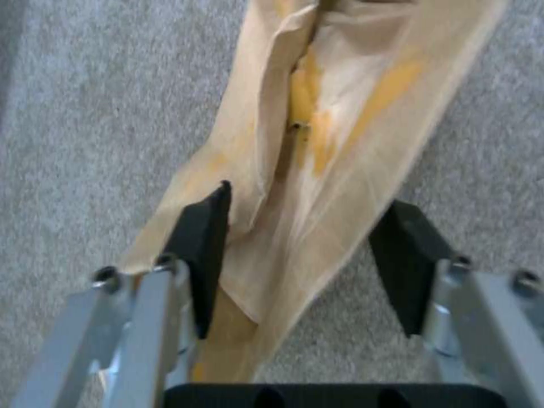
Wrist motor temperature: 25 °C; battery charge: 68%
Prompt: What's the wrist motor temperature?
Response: 25 °C

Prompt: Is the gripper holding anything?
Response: The open fingers are on either side of the crumpled brown paper, but they don't clearly have a grip on it.

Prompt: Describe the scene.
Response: A gripper with two black-tipped metal fingers is seen from above a grey, carpet-like surface. A crumpled tan paper item with yellow-orange patches stretches between the fingers and beyond them.

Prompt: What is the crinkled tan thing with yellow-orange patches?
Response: It looks like a crumpled piece of brown paper, possibly a paper bag.

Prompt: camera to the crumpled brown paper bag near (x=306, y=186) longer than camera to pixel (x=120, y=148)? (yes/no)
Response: no

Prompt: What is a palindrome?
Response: A palindrome is a word or phrase that reads the same forwards and backwards, such as "level".

